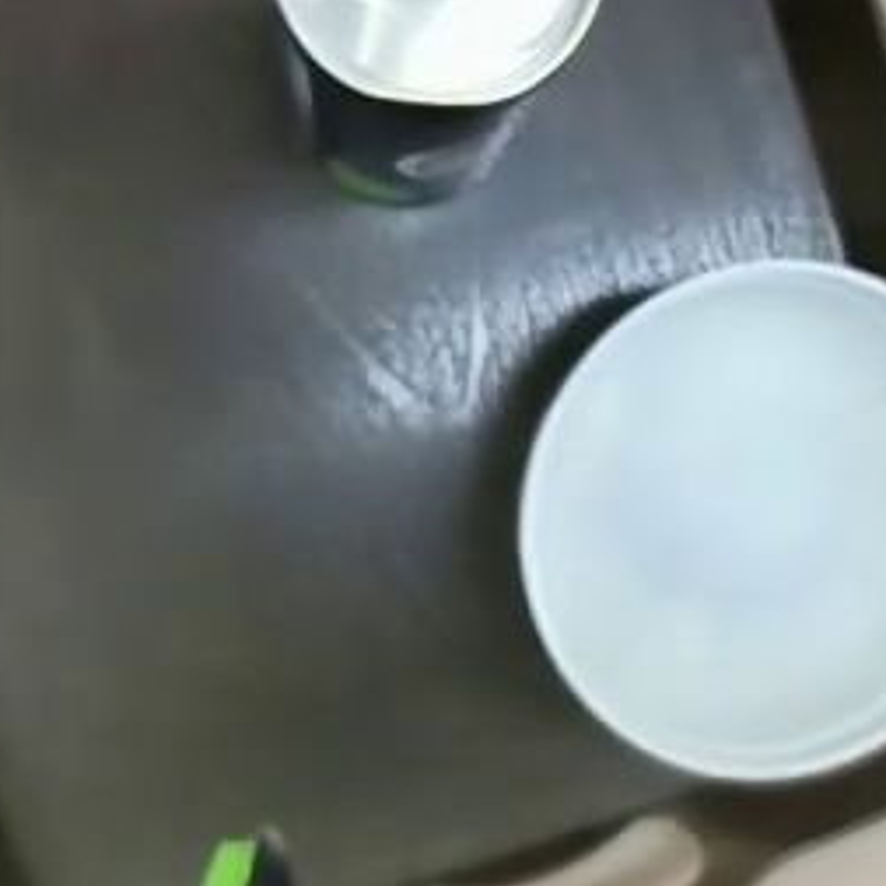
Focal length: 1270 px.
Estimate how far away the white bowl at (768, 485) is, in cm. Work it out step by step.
Actual size ≈ 12.4 cm
Edge pixels: (689, 285), (848, 760)
Size in pixels = √((848 − 689)² + (760 − 285)²) = 501 px
Distance = focal length × actual size / size in pixels = 1270 × 12.4 / 501 = 31.4 cm
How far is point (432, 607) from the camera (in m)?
0.305
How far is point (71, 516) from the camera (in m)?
0.285
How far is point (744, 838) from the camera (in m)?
0.326
